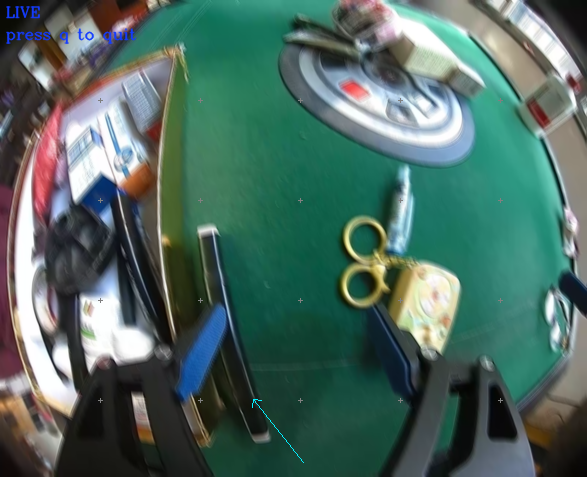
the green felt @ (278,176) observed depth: 15.2 cm
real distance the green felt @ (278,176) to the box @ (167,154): 7.8 cm
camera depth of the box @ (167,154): 11.6 cm
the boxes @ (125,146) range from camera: 12.6 cm
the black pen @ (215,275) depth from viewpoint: 12.8 cm
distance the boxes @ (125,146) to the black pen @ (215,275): 12.8 cm
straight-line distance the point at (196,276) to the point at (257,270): 4.1 cm
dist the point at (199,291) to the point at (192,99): 17.1 cm
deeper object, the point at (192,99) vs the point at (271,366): The point at (192,99)
